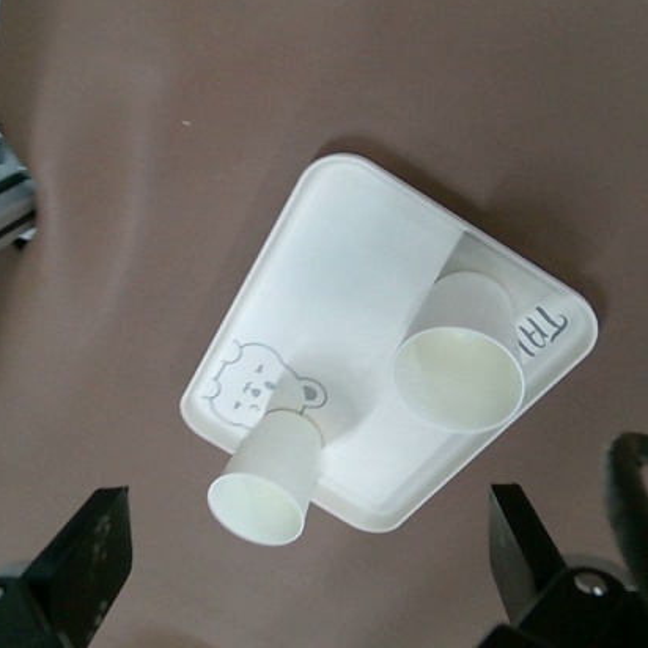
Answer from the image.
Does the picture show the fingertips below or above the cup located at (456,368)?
below
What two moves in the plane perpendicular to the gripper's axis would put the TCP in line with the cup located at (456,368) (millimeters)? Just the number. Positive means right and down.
(+78, +22)
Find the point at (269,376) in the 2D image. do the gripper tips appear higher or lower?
lower
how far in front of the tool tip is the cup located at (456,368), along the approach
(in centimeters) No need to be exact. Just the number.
20
